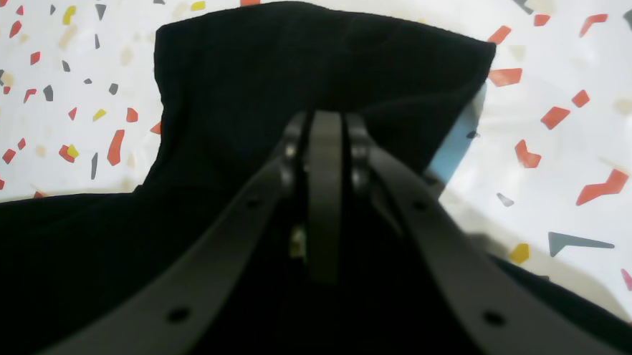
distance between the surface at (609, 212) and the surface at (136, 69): 246 mm
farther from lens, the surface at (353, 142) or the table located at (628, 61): the table located at (628, 61)
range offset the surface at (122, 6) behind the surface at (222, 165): 49 mm
